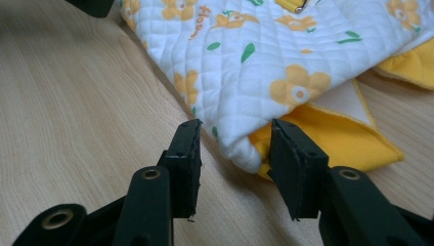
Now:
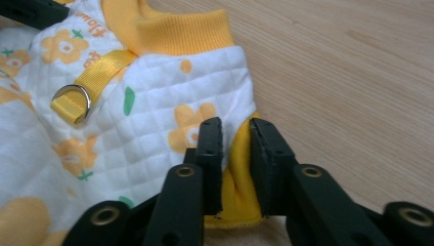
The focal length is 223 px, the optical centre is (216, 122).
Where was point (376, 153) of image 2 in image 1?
out of view
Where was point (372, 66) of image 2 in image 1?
out of view
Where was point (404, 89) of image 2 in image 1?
out of view
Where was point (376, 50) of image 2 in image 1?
out of view
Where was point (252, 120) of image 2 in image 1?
on the gripper
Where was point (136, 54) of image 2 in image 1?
out of view
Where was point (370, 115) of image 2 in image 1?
out of view
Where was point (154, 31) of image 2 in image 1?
out of view
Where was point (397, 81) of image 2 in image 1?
out of view
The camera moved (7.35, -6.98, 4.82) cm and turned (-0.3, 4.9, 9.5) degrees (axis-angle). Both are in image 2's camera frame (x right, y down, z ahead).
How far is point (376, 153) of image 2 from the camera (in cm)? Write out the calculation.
Match in image 1: out of view, so can't triangulate
Depth ≈ 10.7 cm
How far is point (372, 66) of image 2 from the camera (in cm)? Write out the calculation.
Match in image 1: out of view, so can't triangulate
Depth ≈ 13.3 cm
